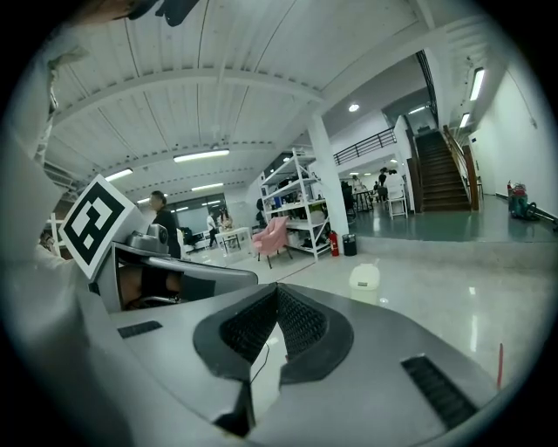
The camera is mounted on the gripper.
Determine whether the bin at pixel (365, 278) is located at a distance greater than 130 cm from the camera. no
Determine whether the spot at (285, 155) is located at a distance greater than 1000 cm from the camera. no
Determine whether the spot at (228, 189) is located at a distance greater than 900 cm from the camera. no
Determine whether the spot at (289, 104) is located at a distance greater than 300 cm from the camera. no
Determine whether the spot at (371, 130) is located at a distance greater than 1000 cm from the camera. no
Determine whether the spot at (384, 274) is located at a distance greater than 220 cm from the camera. no
